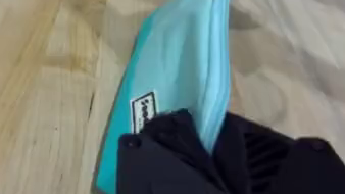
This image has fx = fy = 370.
Operator: From the camera, how far is pixel <101, 32>?
(a) 192 millimetres (b) 354 millimetres
Robot: (b) 354 millimetres
Operator: Between pixel <101, 32> and pixel <60, 6>, how far is it?
(a) 52 millimetres (b) 12 millimetres (c) 32 millimetres (d) 20 millimetres
Robot: (a) 52 millimetres
Operator: Let me know the depth of pixel <110, 37>.
(a) 189 millimetres (b) 354 millimetres (c) 54 millimetres (d) 101 millimetres
Robot: (b) 354 millimetres
Operator: Which is closer to where the photo was taken from, pixel <232, 90> or pixel <69, 112>?
(a) pixel <232, 90> (b) pixel <69, 112>
Robot: (b) pixel <69, 112>
Operator: Looking at this photo, what's the depth of pixel <102, 54>?
(a) 330 millimetres (b) 189 millimetres
Robot: (a) 330 millimetres
